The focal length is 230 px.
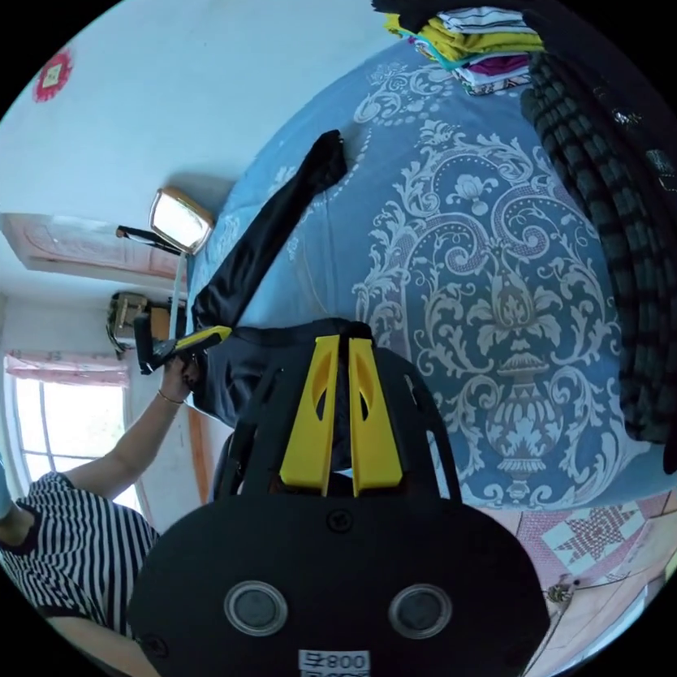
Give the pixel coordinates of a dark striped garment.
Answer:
(598, 193)

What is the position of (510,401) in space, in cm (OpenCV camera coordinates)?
(13.7, 4.9, 14.6)

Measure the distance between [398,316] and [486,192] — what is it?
0.159 meters

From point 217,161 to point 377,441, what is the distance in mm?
1022

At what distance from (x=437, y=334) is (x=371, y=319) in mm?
80

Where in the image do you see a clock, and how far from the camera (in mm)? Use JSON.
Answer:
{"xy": [180, 222], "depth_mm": 838}

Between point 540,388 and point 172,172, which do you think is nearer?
point 540,388

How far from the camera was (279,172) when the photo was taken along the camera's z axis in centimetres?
48.0

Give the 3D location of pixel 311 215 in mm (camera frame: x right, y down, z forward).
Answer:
(-48, -215, 363)

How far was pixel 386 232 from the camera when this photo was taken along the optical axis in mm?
251

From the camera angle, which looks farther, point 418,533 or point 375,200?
point 375,200

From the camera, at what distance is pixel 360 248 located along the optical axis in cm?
27.6

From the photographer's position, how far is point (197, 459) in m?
2.511

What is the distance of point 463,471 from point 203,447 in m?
3.380

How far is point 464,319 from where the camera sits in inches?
7.17

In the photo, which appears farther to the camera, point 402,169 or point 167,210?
point 167,210

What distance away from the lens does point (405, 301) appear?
226 millimetres

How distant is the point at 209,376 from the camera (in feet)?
2.019

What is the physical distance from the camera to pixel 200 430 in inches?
102.82
